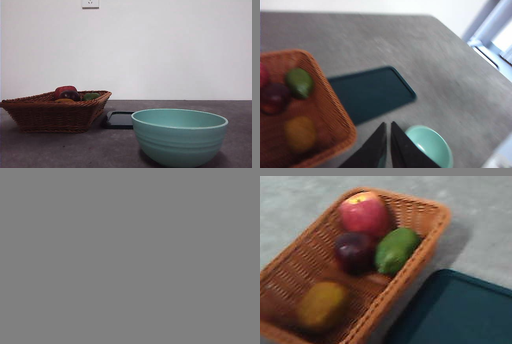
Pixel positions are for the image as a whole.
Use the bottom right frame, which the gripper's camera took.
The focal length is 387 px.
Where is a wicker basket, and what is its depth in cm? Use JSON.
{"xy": [281, 311], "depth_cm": 54.1}
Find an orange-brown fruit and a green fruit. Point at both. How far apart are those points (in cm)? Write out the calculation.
Orange-brown fruit: pixel (321, 302), depth ≈ 48.2 cm
Green fruit: pixel (397, 247), depth ≈ 52.6 cm
Offset in the image plane ≈ 11.6 cm
Depth offset = 52.6 - 48.2 = 4.4 cm
Distance = √(offset in the image plane² + depth offset²) = √(11.6² + 4.4²) = 12.4 cm
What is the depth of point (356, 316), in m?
0.520
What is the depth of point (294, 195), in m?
0.758
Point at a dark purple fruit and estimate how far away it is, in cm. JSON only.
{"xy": [355, 249], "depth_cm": 53.3}
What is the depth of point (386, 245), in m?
0.531
